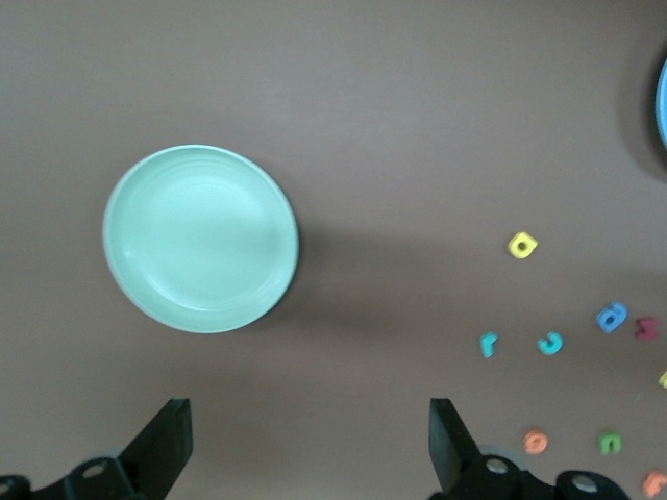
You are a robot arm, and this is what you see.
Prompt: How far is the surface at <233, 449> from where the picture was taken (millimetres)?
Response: 494

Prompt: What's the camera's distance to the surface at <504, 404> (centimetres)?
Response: 49.1

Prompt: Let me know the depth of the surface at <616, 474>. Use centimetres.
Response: 51.8

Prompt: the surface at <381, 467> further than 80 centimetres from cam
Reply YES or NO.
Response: NO

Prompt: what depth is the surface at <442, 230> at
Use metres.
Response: 0.444

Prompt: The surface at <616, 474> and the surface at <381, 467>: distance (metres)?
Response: 0.305

